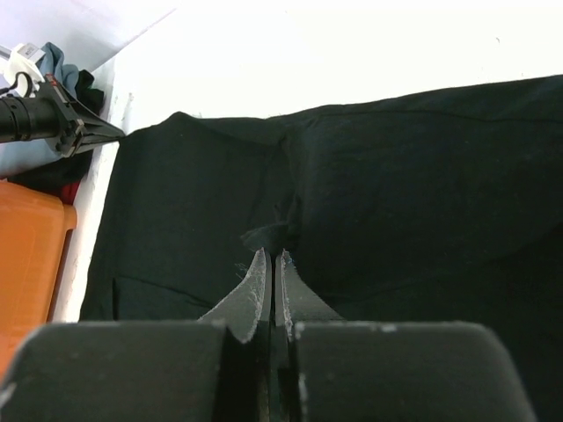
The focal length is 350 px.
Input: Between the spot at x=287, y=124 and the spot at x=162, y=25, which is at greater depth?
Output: spot at x=162, y=25
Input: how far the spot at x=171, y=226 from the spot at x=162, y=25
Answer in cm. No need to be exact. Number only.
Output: 39
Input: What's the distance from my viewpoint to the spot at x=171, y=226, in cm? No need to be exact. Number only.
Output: 43
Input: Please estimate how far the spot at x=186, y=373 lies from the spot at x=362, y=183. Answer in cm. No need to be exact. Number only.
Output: 25
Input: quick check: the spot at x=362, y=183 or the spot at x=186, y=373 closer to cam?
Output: spot at x=186, y=373
